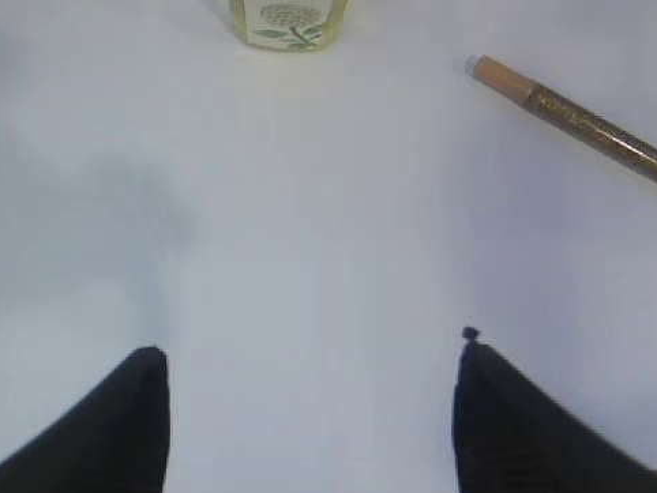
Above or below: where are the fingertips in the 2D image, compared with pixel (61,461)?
Above

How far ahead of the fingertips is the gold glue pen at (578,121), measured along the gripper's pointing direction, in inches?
~10.2 in

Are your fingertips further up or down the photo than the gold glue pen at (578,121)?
Down

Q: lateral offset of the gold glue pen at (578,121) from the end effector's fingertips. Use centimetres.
Right 14.6 cm

